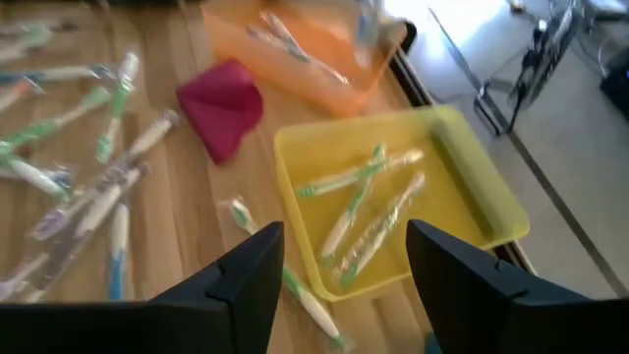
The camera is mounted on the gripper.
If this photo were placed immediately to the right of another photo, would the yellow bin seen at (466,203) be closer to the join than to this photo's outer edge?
No
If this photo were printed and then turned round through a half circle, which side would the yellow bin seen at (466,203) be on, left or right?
Left
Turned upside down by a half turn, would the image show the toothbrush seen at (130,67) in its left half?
No
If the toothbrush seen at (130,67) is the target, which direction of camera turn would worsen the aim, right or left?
Right
